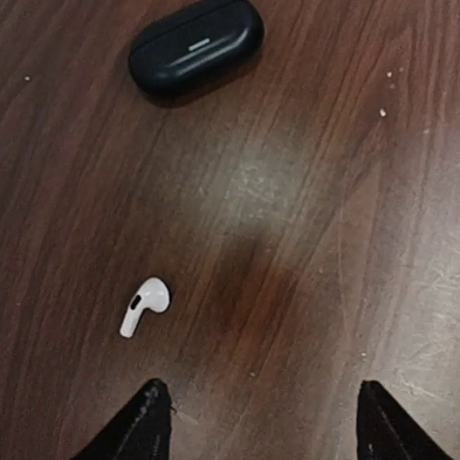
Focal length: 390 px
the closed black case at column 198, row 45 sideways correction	2.9 centimeters left
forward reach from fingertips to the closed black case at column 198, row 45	11.5 centimeters
